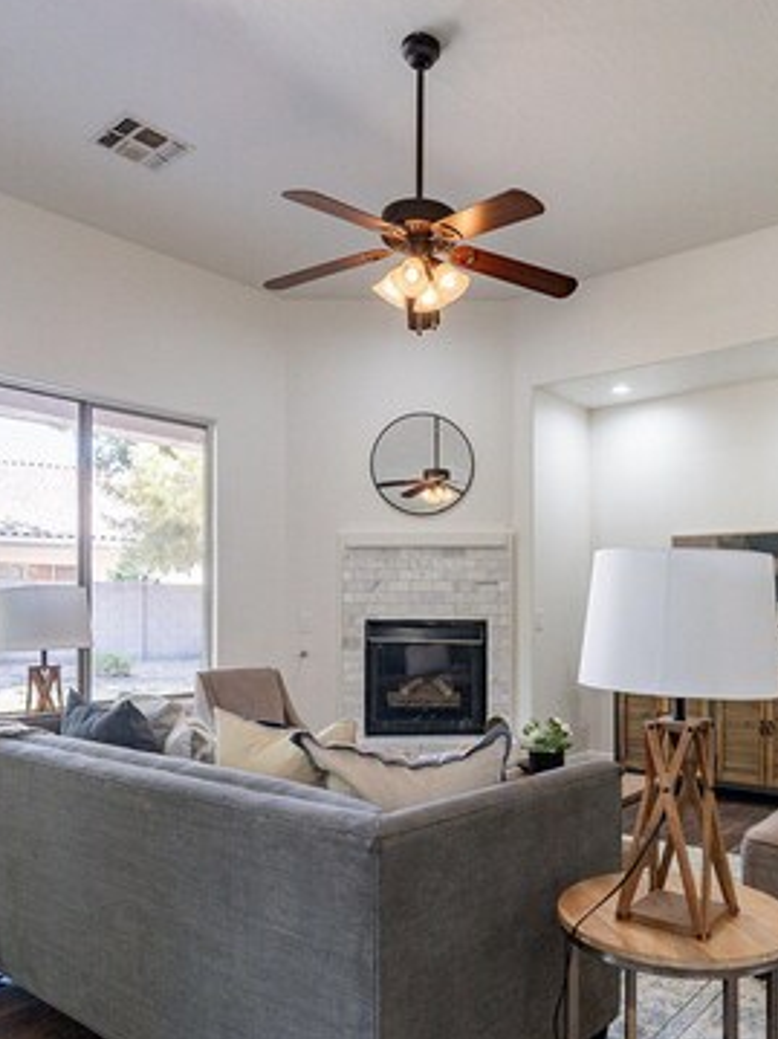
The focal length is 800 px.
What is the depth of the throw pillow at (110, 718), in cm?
243.4
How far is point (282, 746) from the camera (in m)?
2.023
